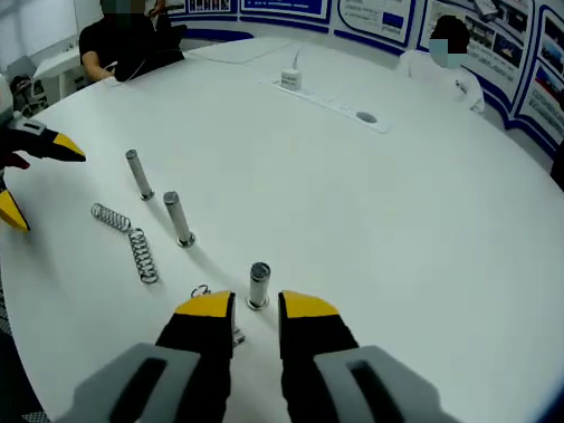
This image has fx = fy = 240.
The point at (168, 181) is 0.0 cm above the table.
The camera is 17.6 cm above the table.
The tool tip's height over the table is 4.5 cm.
